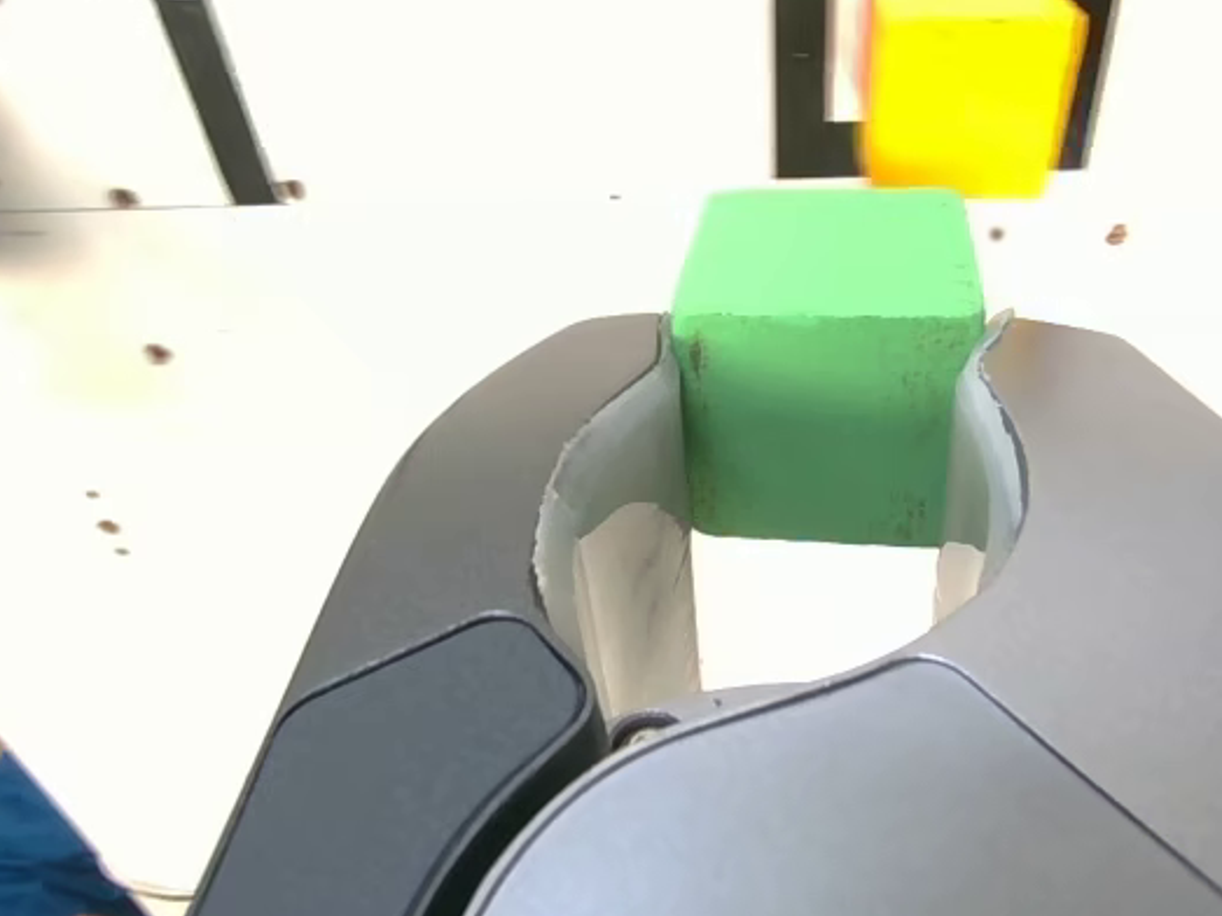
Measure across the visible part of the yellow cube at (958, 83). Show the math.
Actual span ≈ 4.4 cm
Edges: (865, 79), (1073, 89)
Span in pixels = √((1073 − 865)² + (89 − 79)²) = 208 px
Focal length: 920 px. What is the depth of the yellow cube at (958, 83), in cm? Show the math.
Depth = focal length × actual span ÷ span in pixels = 920 × 4.4 ÷ 208 = 19.5 cm
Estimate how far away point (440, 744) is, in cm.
6.6
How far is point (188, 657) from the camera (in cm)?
48.4
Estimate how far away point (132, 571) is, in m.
0.444
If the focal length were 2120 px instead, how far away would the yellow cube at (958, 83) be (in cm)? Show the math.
Depth = focal length × actual span ÷ span in pixels = 2120 × 4.4 ÷ 208 = 44.8 cm
